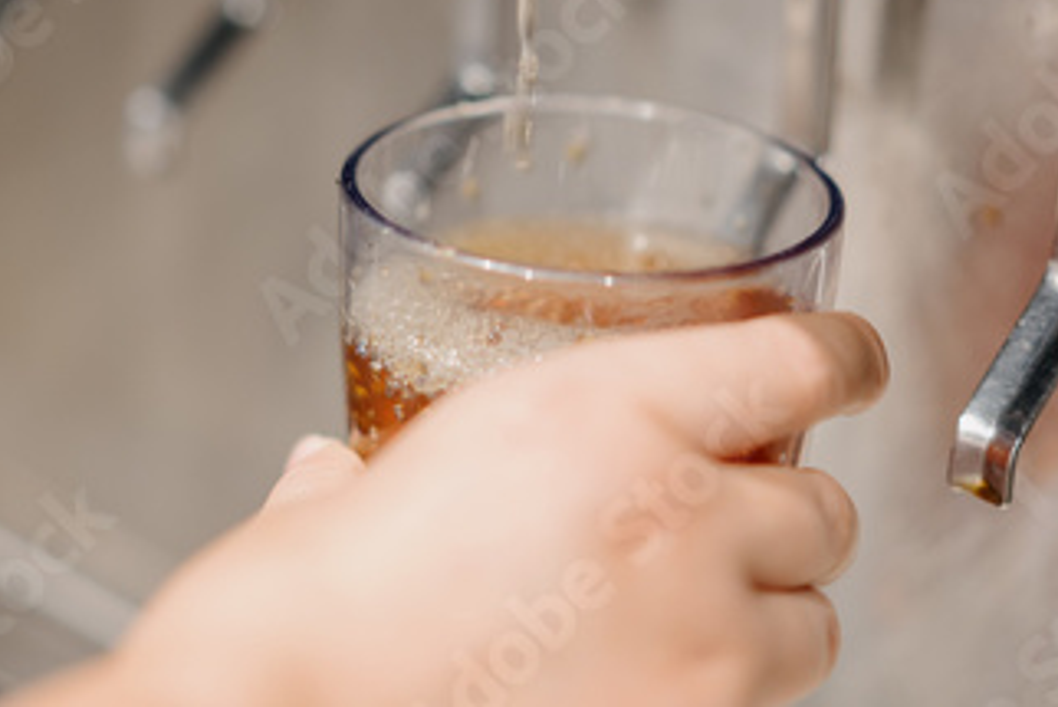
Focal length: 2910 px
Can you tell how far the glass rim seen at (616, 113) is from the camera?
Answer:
Approximately 22.1 in
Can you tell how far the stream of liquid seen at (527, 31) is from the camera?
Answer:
Approximately 21.2 in
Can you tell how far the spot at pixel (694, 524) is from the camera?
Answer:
Approximately 18.7 in
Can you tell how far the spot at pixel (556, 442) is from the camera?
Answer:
Approximately 18.6 in
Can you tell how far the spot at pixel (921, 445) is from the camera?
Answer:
Approximately 24.3 in
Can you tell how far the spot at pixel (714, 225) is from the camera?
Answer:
Approximately 21.8 in
